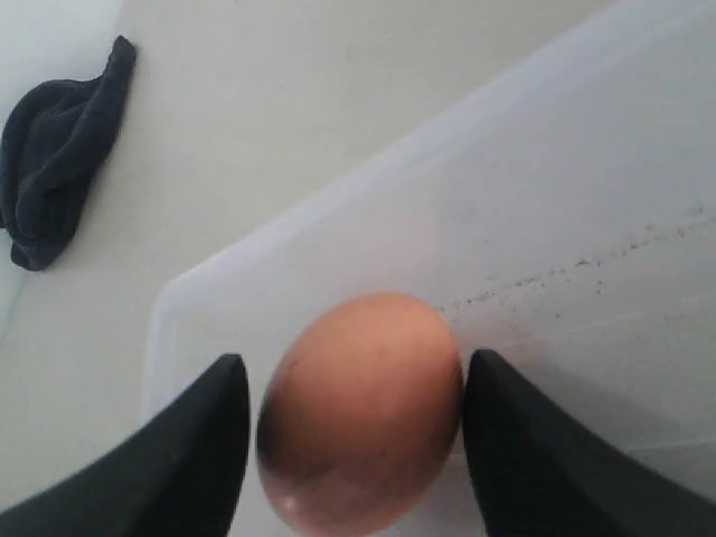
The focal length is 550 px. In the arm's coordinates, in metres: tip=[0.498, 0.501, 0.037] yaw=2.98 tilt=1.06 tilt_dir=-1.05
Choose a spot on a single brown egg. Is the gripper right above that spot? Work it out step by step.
Single brown egg: at (360, 408)
Spot straight below the gripper: (353, 390)
Error right in the picture ≈ 0.015 m
Error up in the picture ≈ -0.006 m
Picture right, in the arm's axes = (cos(yaw), sin(yaw)) = (cos(2.98), sin(2.98)) = (-0.987, 0.161)
Picture up, in the arm's axes = (-sin(yaw), cos(yaw)) = (-0.161, -0.987)
Move = error right * picture right + error up * picture up = 0.015 * (-0.987, 0.161) + (-0.006) * (-0.161, -0.987) = (-0.014, 0.008) m
Goal = tip + move = (0.498, 0.501) + (-0.014, 0.008) = (0.484, 0.509) m
Distance to move = sqrt((-0.014)^2 + 0.008^2) = 0.016 m
Lined up (within 0.02 m)? 0.016 < 0.02, so yes
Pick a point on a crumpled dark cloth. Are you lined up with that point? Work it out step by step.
Crumpled dark cloth: at (56, 157)
Spot straight below the gripper: (353, 390)
Error right in the picture ≈ -0.319 m
Error up in the picture ≈ 0.195 m
Picture right, in the arm's axes = (cos(yaw), sin(yaw)) = (cos(2.98), sin(2.98)) = (-0.987, 0.161)
Picture up, in the arm's axes = (-sin(yaw), cos(yaw)) = (-0.161, -0.987)
Move = error right * picture right + error up * picture up = -0.319 * (-0.987, 0.161) + 0.195 * (-0.161, -0.987) = (0.283, -0.244) m
Goal = tip + move = (0.498, 0.501) + (0.283, -0.244) = (0.781, 0.257) m
Distance to move = sqrt(0.283^2 + (-0.244)^2) = 0.374 m
Lined up (within 0.02 m)? 0.374 >= 0.02, so no
